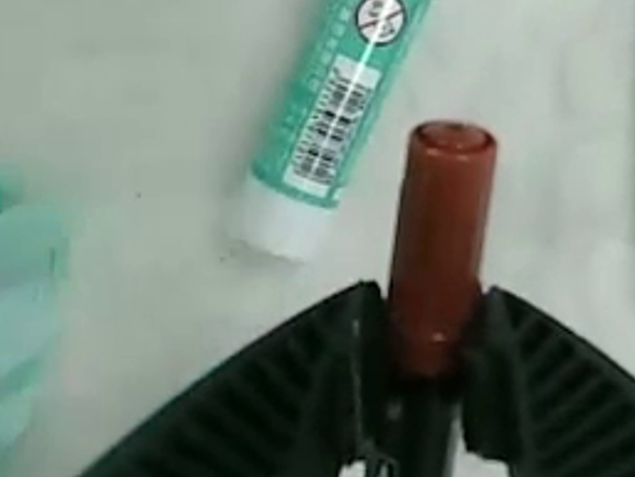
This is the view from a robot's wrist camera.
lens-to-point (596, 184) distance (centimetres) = 22.0
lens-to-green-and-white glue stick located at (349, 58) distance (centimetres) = 20.8
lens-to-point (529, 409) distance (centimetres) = 11.1
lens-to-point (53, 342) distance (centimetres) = 25.7
